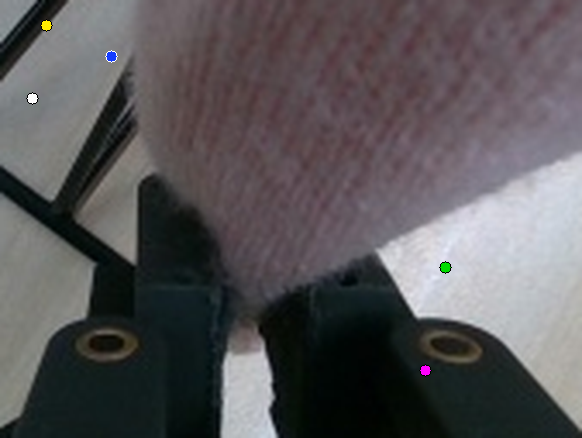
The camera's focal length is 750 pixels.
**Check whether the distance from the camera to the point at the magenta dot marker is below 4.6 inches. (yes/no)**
Yes

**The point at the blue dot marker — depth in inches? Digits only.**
6.5

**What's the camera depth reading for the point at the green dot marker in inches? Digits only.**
7.2

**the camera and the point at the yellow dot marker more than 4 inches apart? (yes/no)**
Yes

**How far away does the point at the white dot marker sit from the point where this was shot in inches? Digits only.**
6.3

